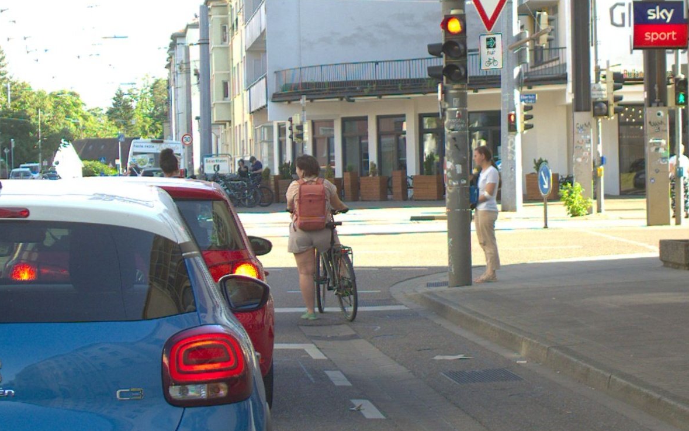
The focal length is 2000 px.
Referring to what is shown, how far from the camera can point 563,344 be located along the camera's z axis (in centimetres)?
1545

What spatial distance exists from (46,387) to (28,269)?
0.33 metres

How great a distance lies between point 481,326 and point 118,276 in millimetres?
13159

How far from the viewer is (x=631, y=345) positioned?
15241mm

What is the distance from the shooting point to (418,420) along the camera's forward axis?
12477 millimetres

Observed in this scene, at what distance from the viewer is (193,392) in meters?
5.72

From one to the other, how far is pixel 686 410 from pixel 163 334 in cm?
648

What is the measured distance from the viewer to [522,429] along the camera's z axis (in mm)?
11745

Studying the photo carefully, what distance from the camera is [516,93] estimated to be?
6820 cm

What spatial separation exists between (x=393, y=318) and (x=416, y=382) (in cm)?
560

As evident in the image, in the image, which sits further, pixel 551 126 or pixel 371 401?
pixel 551 126

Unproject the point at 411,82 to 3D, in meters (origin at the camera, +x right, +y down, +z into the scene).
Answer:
(2.49, -4.88, 74.19)

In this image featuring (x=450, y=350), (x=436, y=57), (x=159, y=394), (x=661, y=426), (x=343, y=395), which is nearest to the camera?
(x=159, y=394)

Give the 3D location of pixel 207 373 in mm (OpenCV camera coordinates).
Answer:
(-393, 451, 5741)

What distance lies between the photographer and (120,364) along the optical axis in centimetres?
566

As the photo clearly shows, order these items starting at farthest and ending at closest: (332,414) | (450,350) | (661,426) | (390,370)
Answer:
(450,350) > (390,370) > (332,414) > (661,426)

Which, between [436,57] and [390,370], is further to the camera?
[436,57]

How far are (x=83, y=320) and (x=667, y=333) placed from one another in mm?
10971

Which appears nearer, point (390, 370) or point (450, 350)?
point (390, 370)

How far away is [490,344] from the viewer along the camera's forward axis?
56.7 feet

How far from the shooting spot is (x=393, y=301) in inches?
892

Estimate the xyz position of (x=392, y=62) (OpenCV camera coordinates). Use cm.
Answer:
(177, -563, 7408)

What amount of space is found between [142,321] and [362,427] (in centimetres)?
651
